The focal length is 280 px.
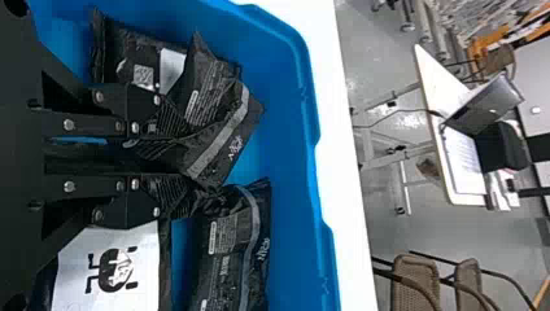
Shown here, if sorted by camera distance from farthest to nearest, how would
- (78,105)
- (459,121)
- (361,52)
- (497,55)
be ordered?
(497,55)
(361,52)
(459,121)
(78,105)

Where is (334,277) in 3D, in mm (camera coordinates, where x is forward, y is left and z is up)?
(243, -47, -108)

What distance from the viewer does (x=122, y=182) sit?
0.419ft

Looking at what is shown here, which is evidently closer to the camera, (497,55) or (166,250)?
(166,250)

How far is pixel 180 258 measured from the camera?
0.234 metres

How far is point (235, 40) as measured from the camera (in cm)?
27.9

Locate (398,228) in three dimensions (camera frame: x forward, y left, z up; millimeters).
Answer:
(2062, -877, -549)

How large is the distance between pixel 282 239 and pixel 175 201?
0.460ft

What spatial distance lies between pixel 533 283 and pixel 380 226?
5218mm

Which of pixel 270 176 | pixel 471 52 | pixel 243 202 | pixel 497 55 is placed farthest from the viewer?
pixel 471 52

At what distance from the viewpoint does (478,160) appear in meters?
1.196

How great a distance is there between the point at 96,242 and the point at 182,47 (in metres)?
0.174

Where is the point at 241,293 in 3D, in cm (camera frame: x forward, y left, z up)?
(23.1, 3.1, -11.5)

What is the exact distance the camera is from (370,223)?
182.4 cm

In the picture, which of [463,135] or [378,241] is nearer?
[463,135]

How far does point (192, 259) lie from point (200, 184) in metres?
0.088

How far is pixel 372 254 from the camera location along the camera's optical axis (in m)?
1.760

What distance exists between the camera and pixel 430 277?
1264mm

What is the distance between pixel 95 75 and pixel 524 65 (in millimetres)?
10662

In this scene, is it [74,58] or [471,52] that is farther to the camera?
[471,52]

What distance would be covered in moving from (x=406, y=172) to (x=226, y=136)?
2425 mm

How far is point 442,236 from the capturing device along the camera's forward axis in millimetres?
2624

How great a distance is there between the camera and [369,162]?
121.9cm
